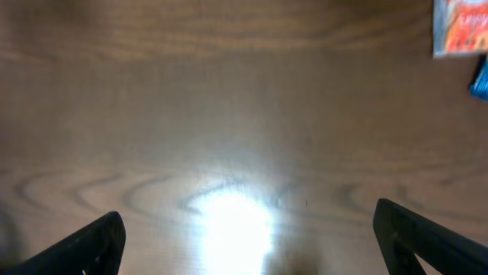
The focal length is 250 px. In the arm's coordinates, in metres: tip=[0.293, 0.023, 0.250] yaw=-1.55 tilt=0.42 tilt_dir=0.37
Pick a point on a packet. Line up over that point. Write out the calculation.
Packet: at (460, 14)
Spot straight below the gripper: (270, 154)
Gap right in the image ~ 0.212 m
Gap up in the image ~ 0.165 m
Image right, in the arm's axes = (cos(yaw), sin(yaw)) = (cos(-1.55), sin(-1.55)) = (0.021, -1.000)
Image up, in the arm's axes = (-sin(yaw), cos(yaw)) = (1.000, 0.021)
Move = gap right * image right + gap up * image up = 0.212 * (0.021, -1.000) + 0.165 * (1.000, 0.021) = (0.169, -0.209) m
Goal = tip + move = (0.293, 0.023) + (0.169, -0.209) = (0.462, -0.186) m
Length of the move = sqrt(0.169**2 + (-0.209)**2) = 0.269 m
Lined up to begin with (within 0.02 m)? 0.269 >= 0.02, so no
